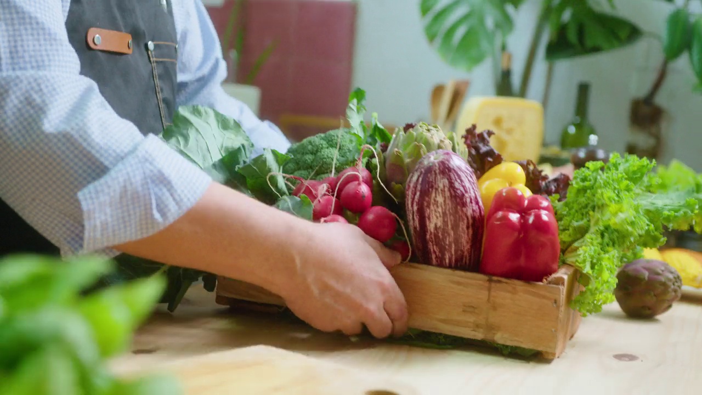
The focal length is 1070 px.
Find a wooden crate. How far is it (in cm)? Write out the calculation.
Pixel: (469, 305)
Edges: (219, 285), (578, 314)
Size in pixels = √((578 − 219)² + (314 − 285)²) = 360 px
Physical size ≈ 38.2 cm
Distance = focal length × physical size ÷ size in pixels = 1070 × 38.2 ÷ 360 = 113.5 cm
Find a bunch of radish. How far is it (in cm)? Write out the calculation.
Pixel: (352, 204)
Edges: (295, 178), (408, 245)
Size in pixels = √((408 − 295)² + (245 − 178)²) = 131 px
Physical size ≈ 14.8 cm
Distance = focal length × physical size ÷ size in pixels = 1070 × 14.8 ÷ 131 = 120.9 cm
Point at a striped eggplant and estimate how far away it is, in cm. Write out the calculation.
Pixel: (446, 212)
Edges: (436, 151), (454, 267)
Size in pixels = √((454 − 436)² + (267 − 151)²) = 117 px
Physical size ≈ 12.6 cm
Distance = focal length × physical size ÷ size in pixels = 1070 × 12.6 ÷ 117 = 115.2 cm
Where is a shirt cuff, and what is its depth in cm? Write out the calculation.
Pixel: (140, 197)
Edges: (79, 249), (190, 162)
Size in pixels = √((190 − 79)² + (249 − 162)²) = 141 px
Physical size ≈ 13.6 cm
Distance = focal length × physical size ÷ size in pixels = 1070 × 13.6 ÷ 141 = 103.2 cm
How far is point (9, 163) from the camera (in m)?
1.04
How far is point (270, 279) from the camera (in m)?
1.11
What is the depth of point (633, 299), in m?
1.34
